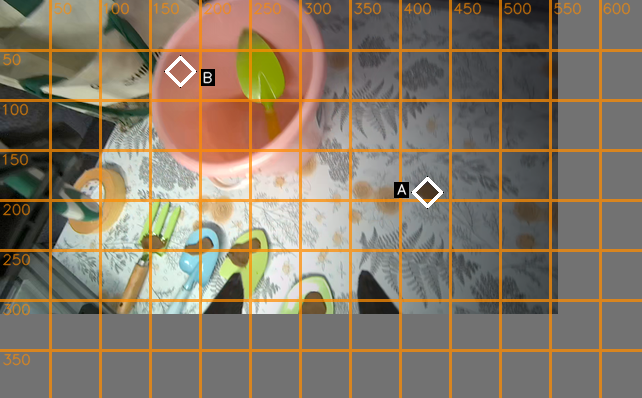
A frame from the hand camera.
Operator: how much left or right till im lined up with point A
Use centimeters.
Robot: For point A: 19.1 cm to the right.
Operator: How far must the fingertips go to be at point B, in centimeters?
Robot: Close to 31.2 cm.
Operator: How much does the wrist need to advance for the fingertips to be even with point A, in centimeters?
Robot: It's 22.4 cm.
